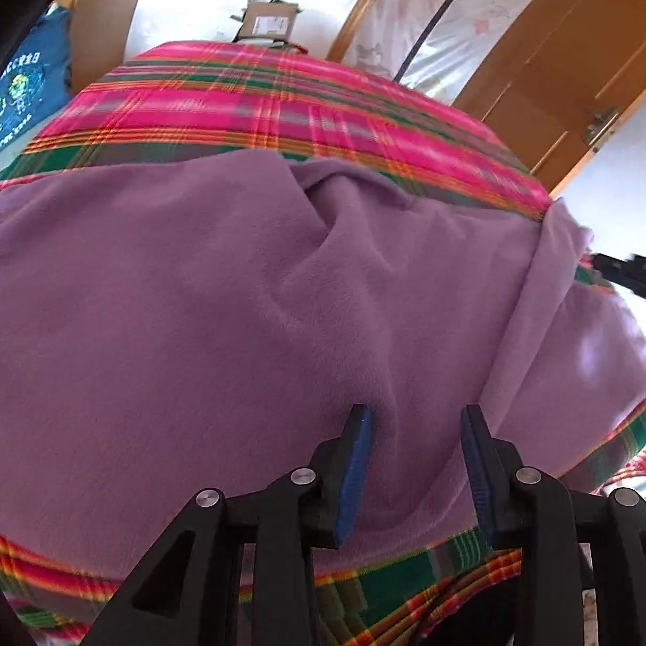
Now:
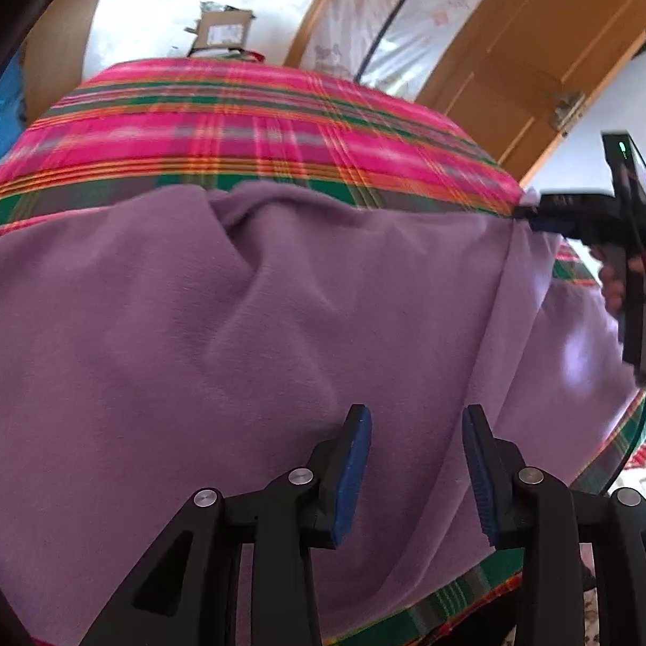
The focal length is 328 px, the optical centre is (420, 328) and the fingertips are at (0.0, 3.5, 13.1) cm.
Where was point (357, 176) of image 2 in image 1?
[402, 168]
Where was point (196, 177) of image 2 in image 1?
[259, 150]
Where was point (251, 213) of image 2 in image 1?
[322, 181]
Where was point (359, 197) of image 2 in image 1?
[405, 186]
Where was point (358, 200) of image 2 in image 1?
[408, 189]
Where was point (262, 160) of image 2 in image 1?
[318, 144]
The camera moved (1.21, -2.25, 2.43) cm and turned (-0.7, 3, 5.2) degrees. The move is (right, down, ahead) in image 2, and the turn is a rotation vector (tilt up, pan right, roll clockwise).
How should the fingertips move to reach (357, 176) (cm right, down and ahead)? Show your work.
Same point in image 1: (402, 168)
Lens distortion: too large to triangulate
Estimated depth: about 29.5 cm
Right of the camera: about -6.2 cm
Down from the camera: about -15.0 cm
Offset = (right, down, depth) - fingertips = (-6.2, -15.0, 29.5) - (0.0, 3.5, 13.1) = (-6.2, -18.5, 16.4) cm
Between the fingers? no
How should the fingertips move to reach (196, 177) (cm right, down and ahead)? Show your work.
Same point in image 1: (259, 150)
Lens distortion: too large to triangulate
Estimated depth: about 19.4 cm
Right of the camera: about -17.7 cm
Down from the camera: about -12.0 cm
Offset = (right, down, depth) - fingertips = (-17.7, -12.0, 19.4) - (0.0, 3.5, 13.1) = (-17.7, -15.5, 6.3) cm
Between the fingers? no
